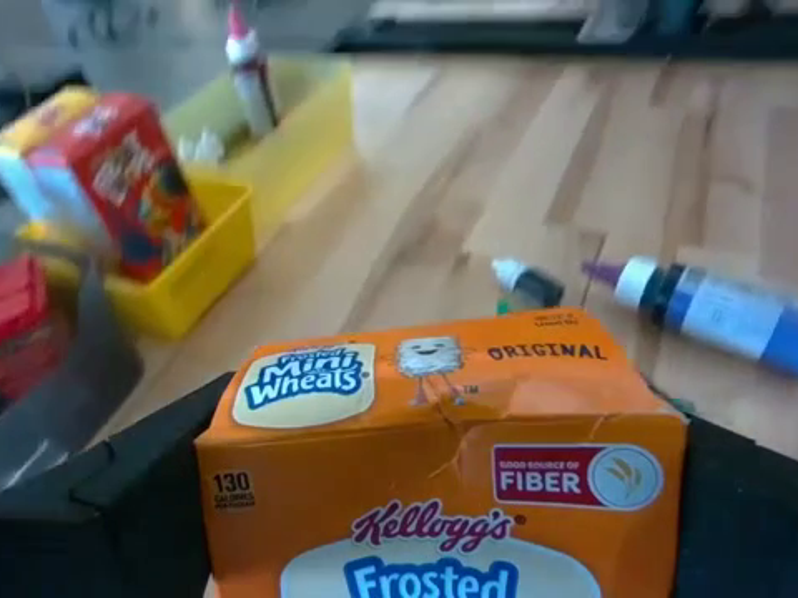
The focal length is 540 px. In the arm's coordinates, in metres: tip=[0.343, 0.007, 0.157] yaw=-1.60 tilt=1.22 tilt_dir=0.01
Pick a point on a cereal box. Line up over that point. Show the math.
Cereal box: at (444, 465)
Spot straight below the gripper: (415, 397)
Gap right in the image ≈ 0.003 m
Gap up in the image ≈ -0.029 m
Image right, in the arm's axes = (cos(yaw), sin(yaw)) = (cos(-1.60), sin(-1.60)) = (-0.029, -1.000)
Image up, in the arm's axes = (-sin(yaw), cos(yaw)) = (1.000, -0.029)
Move = gap right * image right + gap up * image up = 0.003 * (-0.029, -1.000) + (-0.029) * (1.000, -0.029) = (-0.029, -0.002) m
New position = tip + move = (0.343, 0.007) + (-0.029, -0.002) = (0.314, 0.005) m
Distance to move = sqrt((-0.029)^2 + (-0.002)^2) = 0.029 m
Lined up already (within 0.02 m)? 0.029 >= 0.02, so no
